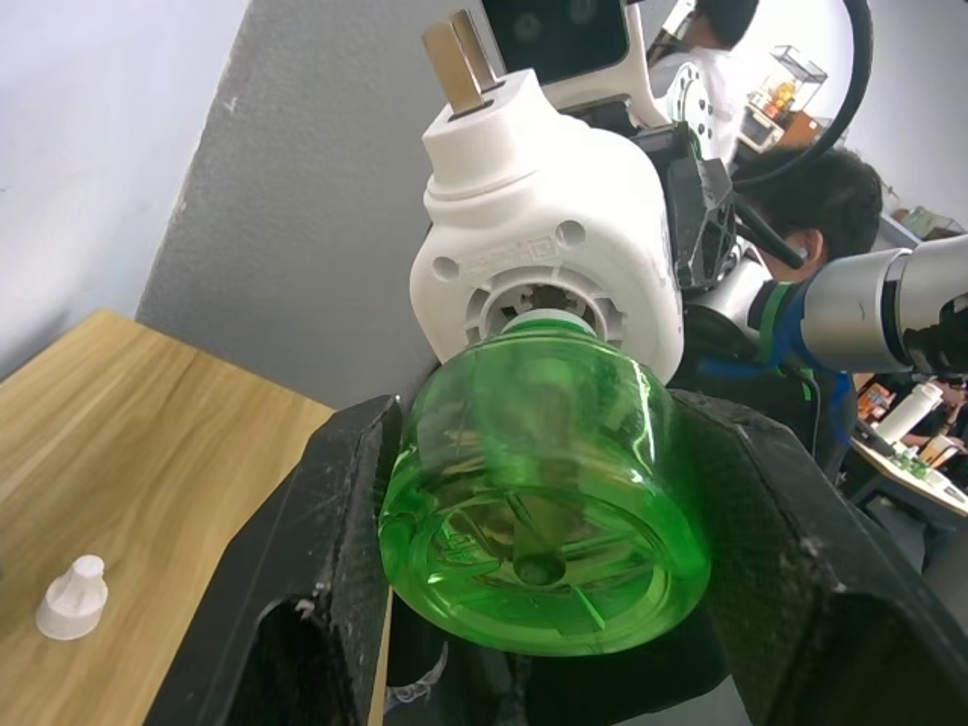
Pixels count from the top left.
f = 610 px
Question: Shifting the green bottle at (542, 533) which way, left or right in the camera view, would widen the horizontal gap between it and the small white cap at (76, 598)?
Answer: right

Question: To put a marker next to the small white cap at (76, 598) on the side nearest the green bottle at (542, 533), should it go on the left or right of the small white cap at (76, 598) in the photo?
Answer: right

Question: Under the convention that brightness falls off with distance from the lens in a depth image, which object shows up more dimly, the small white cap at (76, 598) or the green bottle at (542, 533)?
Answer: the small white cap

